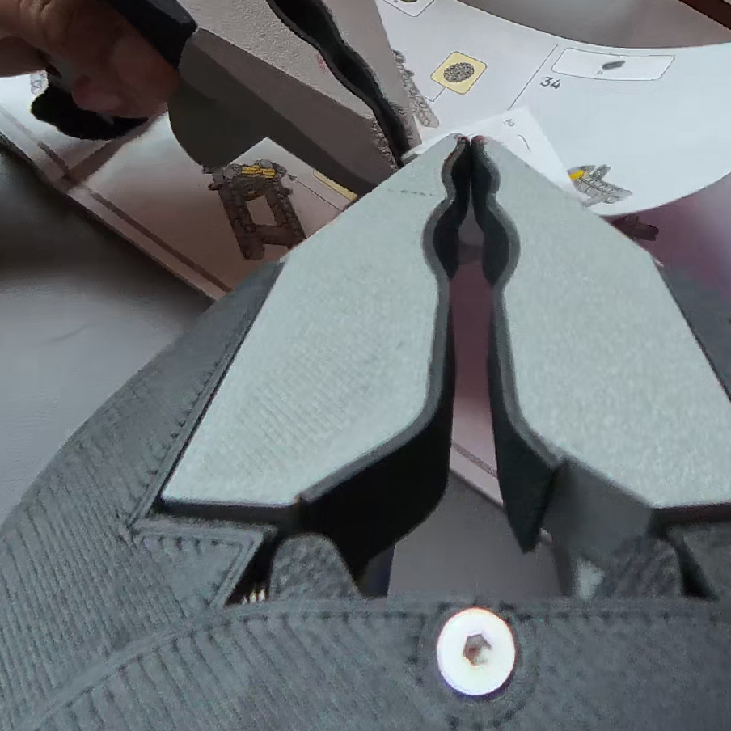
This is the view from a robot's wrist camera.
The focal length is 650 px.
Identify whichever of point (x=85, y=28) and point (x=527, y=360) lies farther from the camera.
Point (x=85, y=28)
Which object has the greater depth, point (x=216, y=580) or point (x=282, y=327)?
Point (x=282, y=327)
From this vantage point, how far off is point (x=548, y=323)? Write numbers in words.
Eighty-four millimetres
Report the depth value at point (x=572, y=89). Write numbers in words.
Two hundred sixty-one millimetres
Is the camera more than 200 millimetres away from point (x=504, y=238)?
No
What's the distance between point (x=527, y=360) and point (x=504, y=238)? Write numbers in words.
Twenty-eight millimetres
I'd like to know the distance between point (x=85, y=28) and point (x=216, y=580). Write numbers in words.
One hundred forty-nine millimetres
